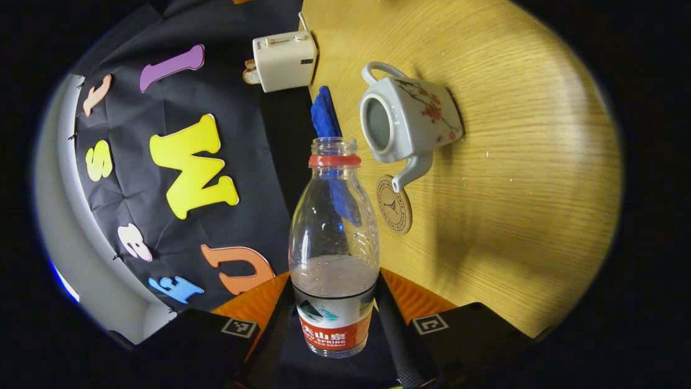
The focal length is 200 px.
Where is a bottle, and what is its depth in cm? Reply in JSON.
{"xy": [333, 243], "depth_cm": 9.5}
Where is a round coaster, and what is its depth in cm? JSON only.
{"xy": [394, 201], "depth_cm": 26.1}
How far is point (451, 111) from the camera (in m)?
0.108
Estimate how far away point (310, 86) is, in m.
0.523
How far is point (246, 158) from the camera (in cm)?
54.9
